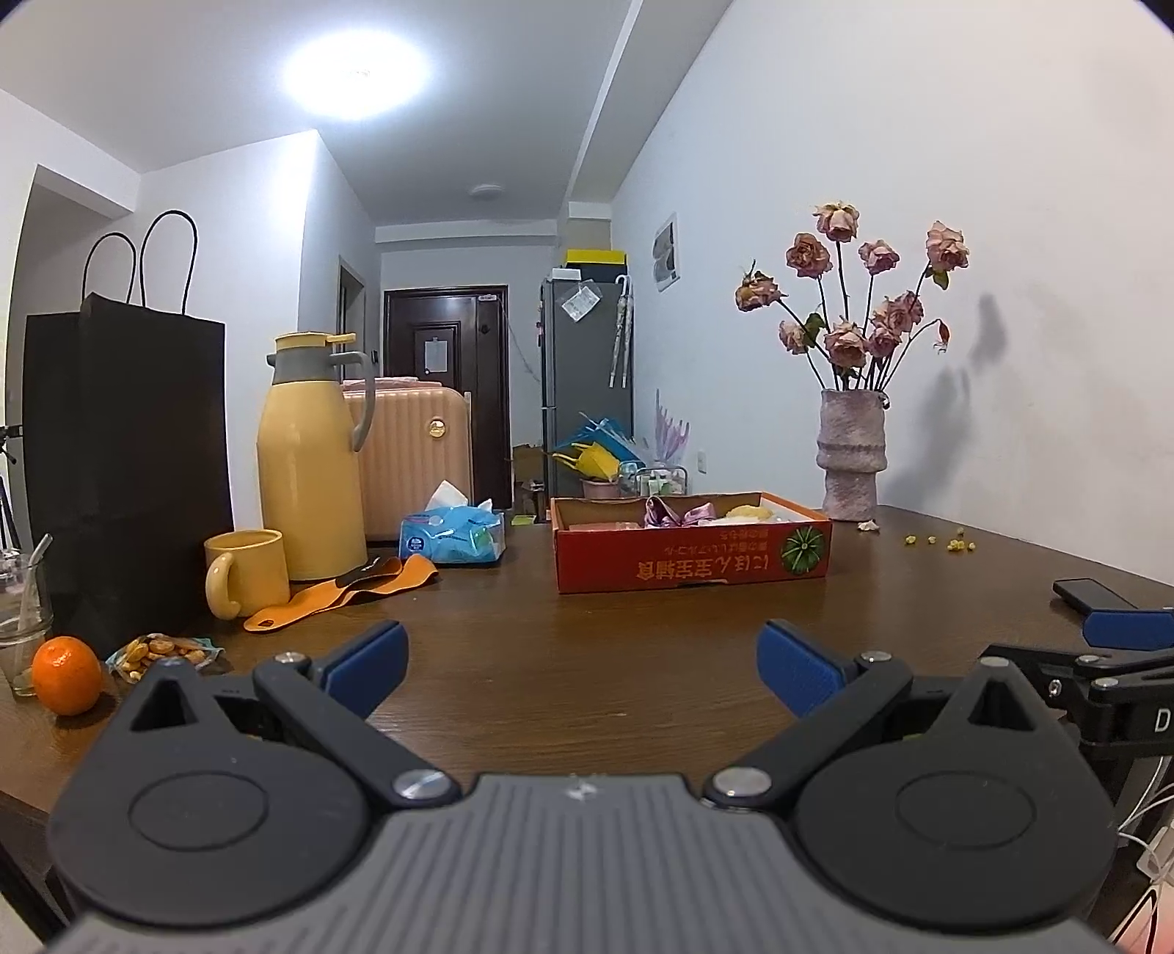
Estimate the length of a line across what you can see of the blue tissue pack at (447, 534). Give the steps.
Real size: about 13.6 cm
Endpoints: (399, 536), (504, 533)
Size in the image = sqrt((504 - 399)^2 + (536 - 533)^2) = 105 px
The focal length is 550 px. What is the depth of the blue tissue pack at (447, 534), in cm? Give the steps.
Depth = focal length * real size / size in the image = 550 * 13.6 / 105 = 71.2 cm
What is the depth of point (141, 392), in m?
0.378
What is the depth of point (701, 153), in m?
1.965
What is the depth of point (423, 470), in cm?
78.0
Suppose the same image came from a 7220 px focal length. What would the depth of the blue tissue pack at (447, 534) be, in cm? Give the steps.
Depth = focal length * real size / size in the image = 7220 * 13.6 / 105 = 935.2 cm
